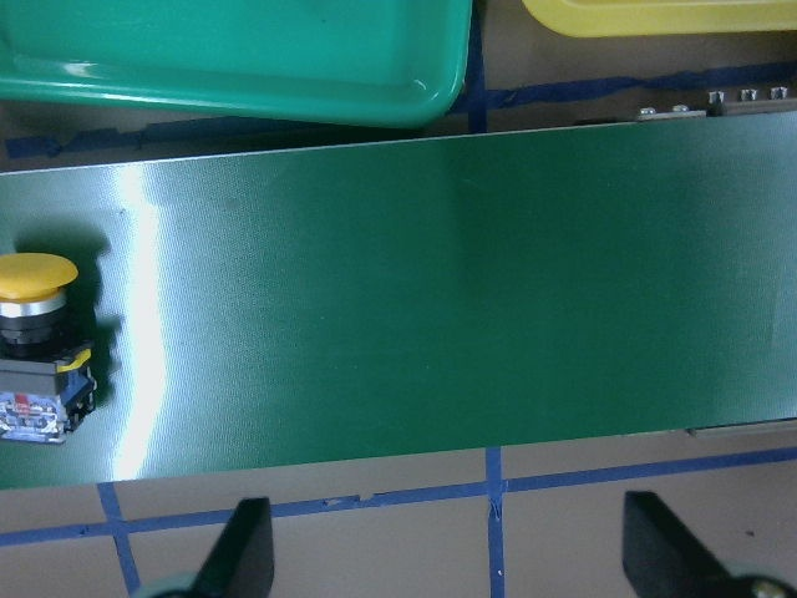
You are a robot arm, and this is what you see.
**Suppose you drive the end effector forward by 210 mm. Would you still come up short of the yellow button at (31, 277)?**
nope

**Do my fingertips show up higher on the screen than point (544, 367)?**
nope

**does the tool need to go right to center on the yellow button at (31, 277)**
nope

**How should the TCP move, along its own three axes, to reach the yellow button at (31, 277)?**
left: 167 mm; up: 57 mm; forward: 88 mm

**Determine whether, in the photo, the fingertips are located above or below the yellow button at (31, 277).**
below

